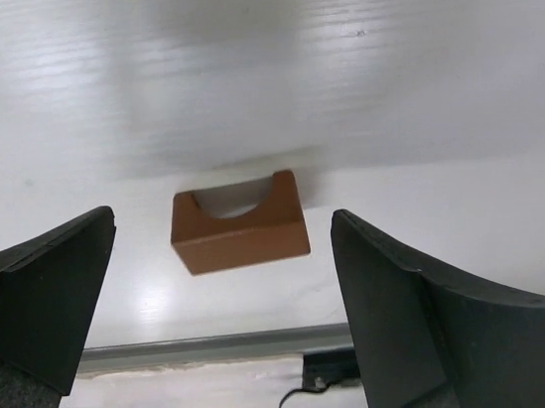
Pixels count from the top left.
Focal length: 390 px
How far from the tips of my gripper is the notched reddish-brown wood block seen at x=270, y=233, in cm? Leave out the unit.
3.0
